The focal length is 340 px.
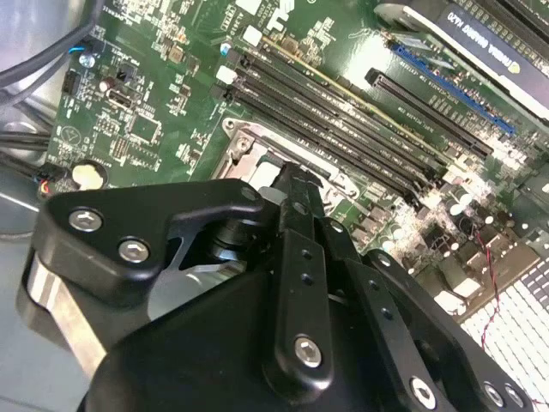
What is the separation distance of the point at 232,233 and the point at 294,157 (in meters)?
0.12

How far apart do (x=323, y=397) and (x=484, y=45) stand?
0.13 m

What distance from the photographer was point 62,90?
0.642ft

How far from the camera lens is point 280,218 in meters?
0.11

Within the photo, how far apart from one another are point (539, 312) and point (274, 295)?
21.0cm

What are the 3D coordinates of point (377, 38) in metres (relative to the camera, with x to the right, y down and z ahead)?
(0.057, -0.090, 0.184)

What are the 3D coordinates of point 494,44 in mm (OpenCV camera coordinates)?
(81, -59, 123)

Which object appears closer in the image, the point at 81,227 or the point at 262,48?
the point at 81,227

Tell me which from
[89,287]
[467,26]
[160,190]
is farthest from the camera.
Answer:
[467,26]

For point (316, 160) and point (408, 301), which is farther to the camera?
point (316, 160)

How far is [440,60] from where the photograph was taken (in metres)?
0.14

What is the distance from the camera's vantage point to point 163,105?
0.20 metres

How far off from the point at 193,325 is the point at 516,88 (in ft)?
0.47

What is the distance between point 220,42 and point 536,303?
243 mm

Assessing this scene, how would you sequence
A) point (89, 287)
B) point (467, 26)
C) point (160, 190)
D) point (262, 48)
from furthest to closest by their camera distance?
point (262, 48)
point (467, 26)
point (160, 190)
point (89, 287)

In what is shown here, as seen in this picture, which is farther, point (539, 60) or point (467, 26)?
point (539, 60)

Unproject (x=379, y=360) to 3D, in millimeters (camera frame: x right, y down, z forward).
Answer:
(22, 32, 69)

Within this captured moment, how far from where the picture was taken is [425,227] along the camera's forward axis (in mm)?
247

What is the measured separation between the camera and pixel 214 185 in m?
0.10

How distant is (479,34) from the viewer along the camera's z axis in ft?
0.40

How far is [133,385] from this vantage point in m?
0.05

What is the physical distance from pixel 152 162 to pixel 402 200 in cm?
17.2

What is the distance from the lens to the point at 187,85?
7.83 inches
